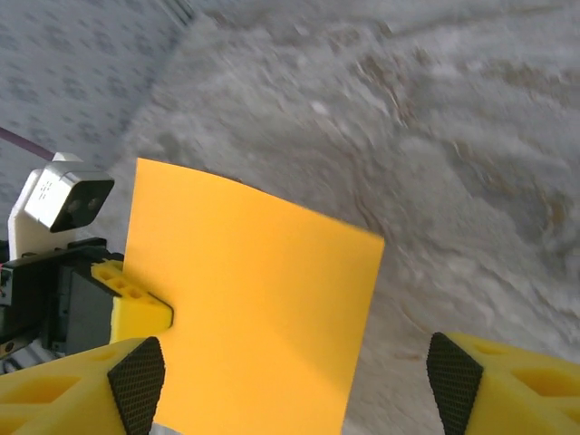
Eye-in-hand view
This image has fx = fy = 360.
proximity winner point (550, 320) vs point (25, 101)	point (550, 320)
proximity winner point (299, 174) vs point (141, 40)	point (299, 174)
proximity winner point (117, 133) vs point (453, 275)	point (453, 275)
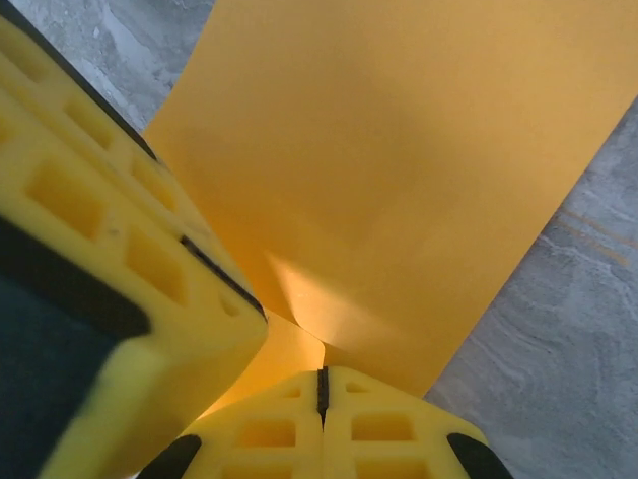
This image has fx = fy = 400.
proximity winner point (327, 414) vs point (325, 84)	point (327, 414)
proximity winner point (542, 17) vs point (143, 17)	point (542, 17)
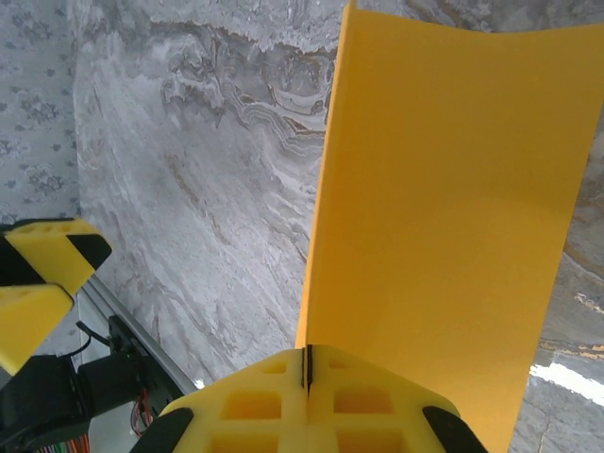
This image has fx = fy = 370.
proximity winner point (179, 222) vs point (379, 38)	point (379, 38)
proximity winner point (199, 173) vs point (546, 380)	point (546, 380)
